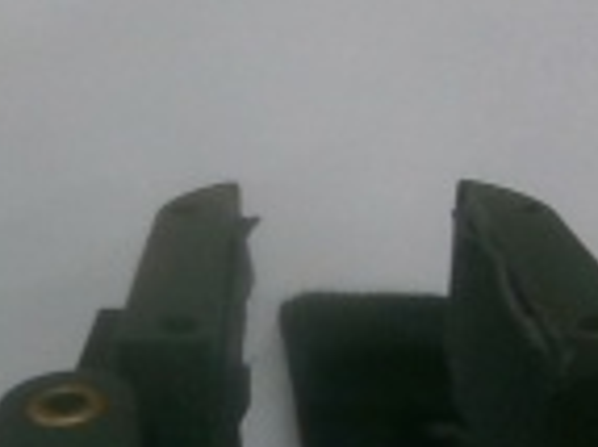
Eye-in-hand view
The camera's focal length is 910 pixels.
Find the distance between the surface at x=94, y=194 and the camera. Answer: Around 16.1 centimetres
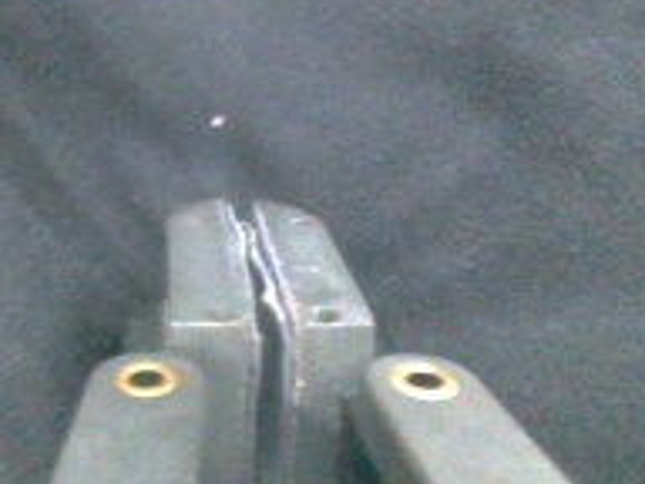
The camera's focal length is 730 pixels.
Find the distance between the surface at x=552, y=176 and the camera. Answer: Around 15.1 centimetres
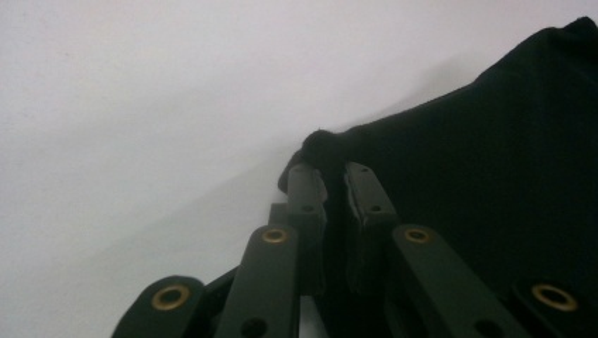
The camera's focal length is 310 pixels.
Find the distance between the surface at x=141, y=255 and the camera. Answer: Around 9.6 centimetres
